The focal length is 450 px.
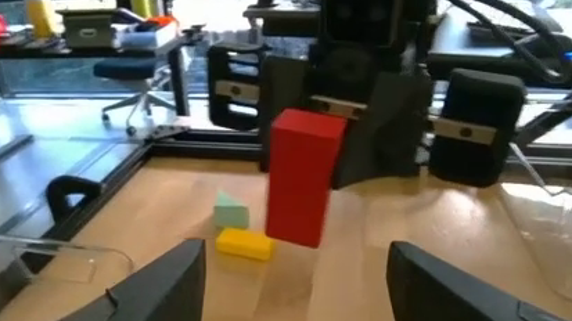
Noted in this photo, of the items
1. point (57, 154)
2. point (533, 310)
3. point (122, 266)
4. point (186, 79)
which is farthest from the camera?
point (57, 154)

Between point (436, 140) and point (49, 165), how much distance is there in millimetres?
2887

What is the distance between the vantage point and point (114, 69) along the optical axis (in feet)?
9.848

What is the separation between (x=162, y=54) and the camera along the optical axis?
2011 millimetres

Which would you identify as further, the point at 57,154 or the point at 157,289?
the point at 57,154

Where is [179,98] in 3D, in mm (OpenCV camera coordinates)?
(-597, -341, 2472)

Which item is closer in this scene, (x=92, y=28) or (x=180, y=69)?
(x=92, y=28)

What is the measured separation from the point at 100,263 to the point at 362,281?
284mm

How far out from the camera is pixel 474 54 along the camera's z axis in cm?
97.2

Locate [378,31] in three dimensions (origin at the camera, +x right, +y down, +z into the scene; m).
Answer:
(0.055, -0.077, 0.276)

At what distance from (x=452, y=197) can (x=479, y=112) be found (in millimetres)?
363

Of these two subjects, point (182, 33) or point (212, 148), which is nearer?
point (212, 148)

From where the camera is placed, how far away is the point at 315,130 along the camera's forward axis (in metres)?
0.221

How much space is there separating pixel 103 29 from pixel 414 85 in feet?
6.487

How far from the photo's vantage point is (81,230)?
1.757 ft

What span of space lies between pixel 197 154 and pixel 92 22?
1538mm

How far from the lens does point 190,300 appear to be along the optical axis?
8.7cm

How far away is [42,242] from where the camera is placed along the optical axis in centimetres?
48.8

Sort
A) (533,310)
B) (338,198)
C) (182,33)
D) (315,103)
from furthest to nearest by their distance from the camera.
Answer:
(182,33) > (338,198) > (315,103) > (533,310)

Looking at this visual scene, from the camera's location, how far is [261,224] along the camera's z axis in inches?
21.54

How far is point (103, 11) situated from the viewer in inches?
75.72

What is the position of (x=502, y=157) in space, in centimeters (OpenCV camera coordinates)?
(12.6, -0.2, 27.2)

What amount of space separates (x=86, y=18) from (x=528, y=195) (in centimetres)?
191.6
